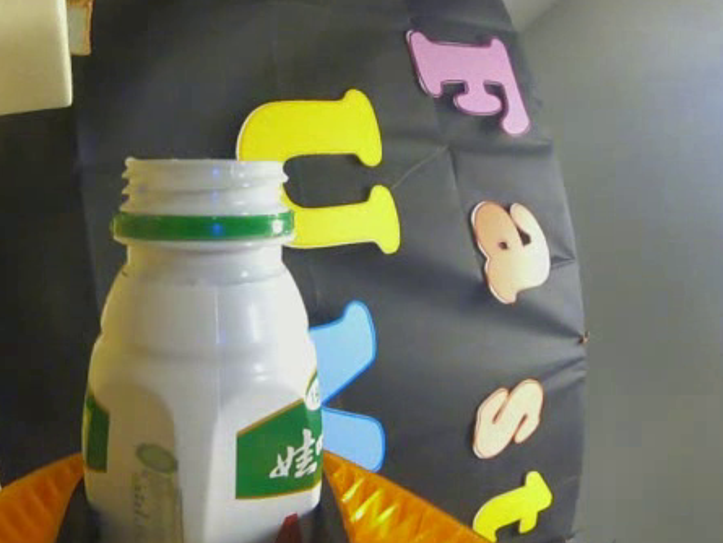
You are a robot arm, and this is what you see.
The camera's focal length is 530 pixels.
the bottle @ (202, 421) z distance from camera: 89 millimeters.
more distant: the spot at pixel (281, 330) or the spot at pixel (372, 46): The spot at pixel (372, 46).
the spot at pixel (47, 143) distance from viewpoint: 740 millimeters.
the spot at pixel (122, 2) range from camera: 838 millimeters.
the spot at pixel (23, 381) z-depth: 677 millimeters.
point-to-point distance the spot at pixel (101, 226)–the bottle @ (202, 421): 789 millimeters.
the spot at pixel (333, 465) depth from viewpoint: 130 millimeters.
